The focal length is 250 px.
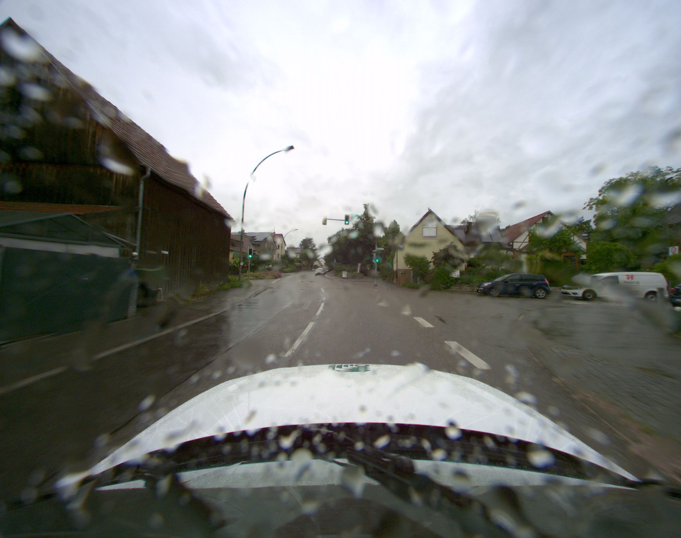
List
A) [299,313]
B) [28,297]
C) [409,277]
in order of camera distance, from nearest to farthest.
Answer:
[28,297]
[299,313]
[409,277]

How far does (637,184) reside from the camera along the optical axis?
35387mm

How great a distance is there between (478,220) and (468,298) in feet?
198

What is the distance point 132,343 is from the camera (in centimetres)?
521

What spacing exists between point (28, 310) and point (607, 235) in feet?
123

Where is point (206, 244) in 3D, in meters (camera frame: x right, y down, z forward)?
(-7.87, -1.31, 14.46)

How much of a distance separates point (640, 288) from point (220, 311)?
22880 mm

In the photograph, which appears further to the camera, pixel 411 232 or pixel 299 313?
pixel 411 232

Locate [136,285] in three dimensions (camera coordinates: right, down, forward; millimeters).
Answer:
(-5946, 511, 7267)

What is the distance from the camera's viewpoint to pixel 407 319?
7953 mm

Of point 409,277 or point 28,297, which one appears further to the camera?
point 409,277

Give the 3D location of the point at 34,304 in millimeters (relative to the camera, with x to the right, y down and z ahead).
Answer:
(-5952, 694, 4875)

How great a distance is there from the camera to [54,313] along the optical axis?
5.22 metres

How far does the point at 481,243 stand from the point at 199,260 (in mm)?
29852

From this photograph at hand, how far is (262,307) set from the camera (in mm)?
9983

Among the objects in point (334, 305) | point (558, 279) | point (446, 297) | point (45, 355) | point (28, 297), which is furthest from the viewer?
point (558, 279)

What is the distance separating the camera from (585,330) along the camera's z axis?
6258mm

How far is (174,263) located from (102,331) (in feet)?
20.7

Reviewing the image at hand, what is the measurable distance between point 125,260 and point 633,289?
24.7m

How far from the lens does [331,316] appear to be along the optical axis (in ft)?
27.3

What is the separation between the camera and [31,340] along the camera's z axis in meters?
4.91

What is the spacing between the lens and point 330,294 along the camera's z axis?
1546cm

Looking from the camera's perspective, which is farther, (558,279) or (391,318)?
(558,279)
